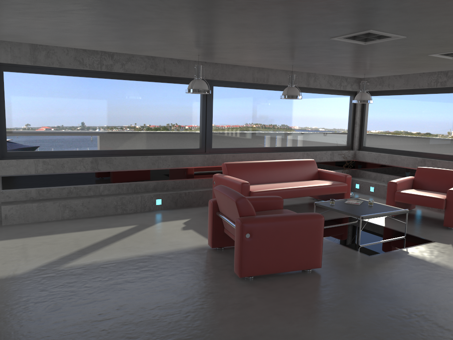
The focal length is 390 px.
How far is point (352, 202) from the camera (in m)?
6.335
